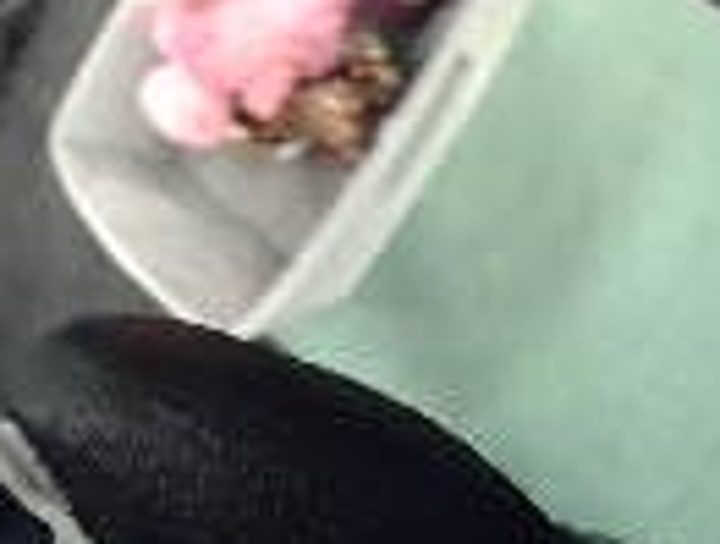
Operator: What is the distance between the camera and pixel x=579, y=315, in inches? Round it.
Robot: 15
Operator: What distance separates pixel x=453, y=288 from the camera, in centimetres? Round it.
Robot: 42
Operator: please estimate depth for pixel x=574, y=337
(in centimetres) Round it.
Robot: 39
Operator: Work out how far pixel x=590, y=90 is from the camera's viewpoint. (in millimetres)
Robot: 359
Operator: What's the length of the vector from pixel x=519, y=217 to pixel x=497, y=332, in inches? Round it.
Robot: 4
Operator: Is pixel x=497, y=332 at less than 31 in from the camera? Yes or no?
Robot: yes
